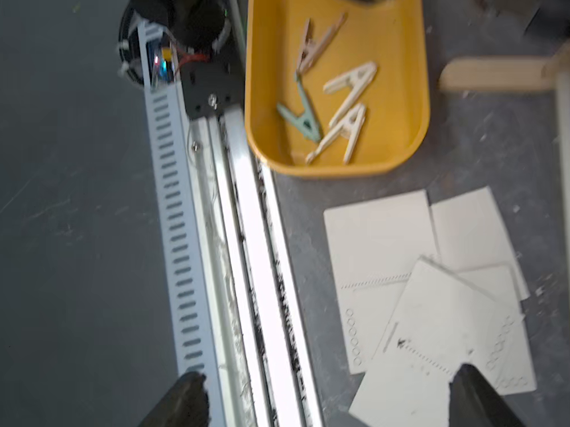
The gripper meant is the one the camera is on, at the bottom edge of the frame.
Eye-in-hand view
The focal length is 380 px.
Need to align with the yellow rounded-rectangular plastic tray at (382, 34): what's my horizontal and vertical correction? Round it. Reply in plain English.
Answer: Move 6 cm right and 4 cm up.
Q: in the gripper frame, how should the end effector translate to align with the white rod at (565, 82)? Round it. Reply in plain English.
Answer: Slide 23 cm right and 1 cm up.
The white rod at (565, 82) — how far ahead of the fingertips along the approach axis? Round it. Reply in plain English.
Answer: Something like 31 cm.
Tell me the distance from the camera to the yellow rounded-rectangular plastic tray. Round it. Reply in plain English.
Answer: It's 42 cm away.
